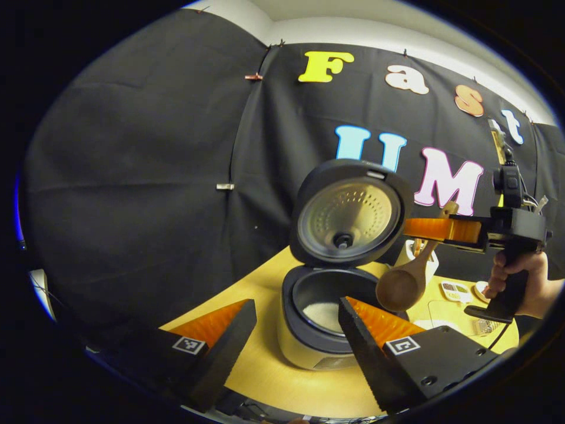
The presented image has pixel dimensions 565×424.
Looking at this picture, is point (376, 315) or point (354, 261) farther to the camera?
point (354, 261)

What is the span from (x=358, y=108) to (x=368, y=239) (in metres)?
0.74

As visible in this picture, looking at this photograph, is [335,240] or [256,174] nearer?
[335,240]

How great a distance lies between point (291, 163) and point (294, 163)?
0.056 feet

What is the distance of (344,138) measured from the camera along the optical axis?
2.566 feet

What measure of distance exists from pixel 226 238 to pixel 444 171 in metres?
1.16

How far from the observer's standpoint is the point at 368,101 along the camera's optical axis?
2.253 feet

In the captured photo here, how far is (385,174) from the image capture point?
0.27 metres

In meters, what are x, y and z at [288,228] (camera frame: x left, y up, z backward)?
(-0.027, -0.095, -0.933)

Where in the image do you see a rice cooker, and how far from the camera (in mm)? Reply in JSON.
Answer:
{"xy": [321, 306], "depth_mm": 379}

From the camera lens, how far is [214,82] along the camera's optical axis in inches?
24.53

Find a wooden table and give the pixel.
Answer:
[274, 376]

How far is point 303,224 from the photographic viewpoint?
0.35 m

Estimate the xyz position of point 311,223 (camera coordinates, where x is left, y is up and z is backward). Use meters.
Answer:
(-0.054, -0.025, -0.352)

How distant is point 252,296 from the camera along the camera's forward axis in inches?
18.04

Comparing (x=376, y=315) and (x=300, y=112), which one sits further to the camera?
(x=300, y=112)

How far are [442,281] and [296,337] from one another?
785 millimetres

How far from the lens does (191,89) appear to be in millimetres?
543

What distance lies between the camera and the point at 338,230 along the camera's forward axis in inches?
14.39
